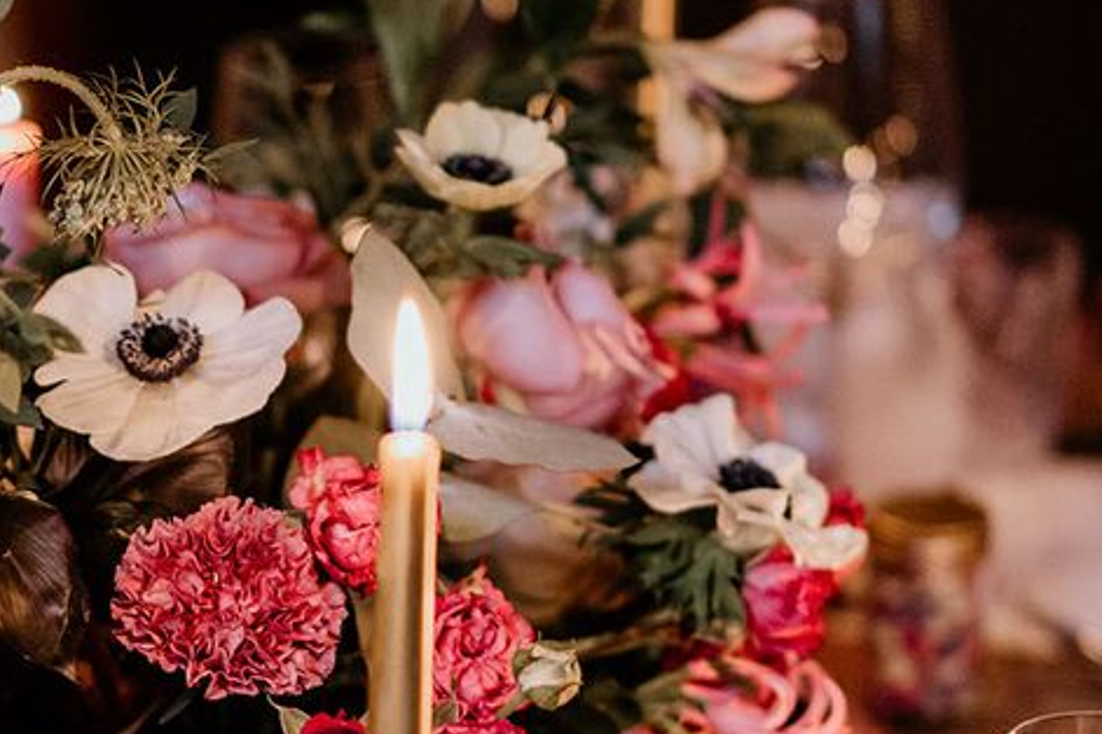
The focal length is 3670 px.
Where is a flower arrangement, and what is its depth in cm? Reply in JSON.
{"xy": [181, 552], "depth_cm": 103.7}
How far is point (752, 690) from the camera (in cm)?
116.7
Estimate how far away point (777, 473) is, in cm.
112.9
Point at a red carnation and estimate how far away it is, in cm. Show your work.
Location: (228, 601)
Endpoints: (122, 559), (338, 644)
Span in pixels = √((338 - 122)² + (644 - 559)²) = 232 px
Actual span ≈ 6.5 cm
Depth = focal length · actual span / span in pixels = 3670 · 6.5 / 232 = 102.8 cm
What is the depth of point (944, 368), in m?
1.636
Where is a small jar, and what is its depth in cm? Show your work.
Location: (925, 606)
Endpoints: (920, 721), (930, 494)
Span in pixels = √((930 - 920)² + (721 - 494)²) = 227 px
Actual span ≈ 9.1 cm
Depth = focal length · actual span / span in pixels = 3670 · 9.1 / 227 = 147.1 cm
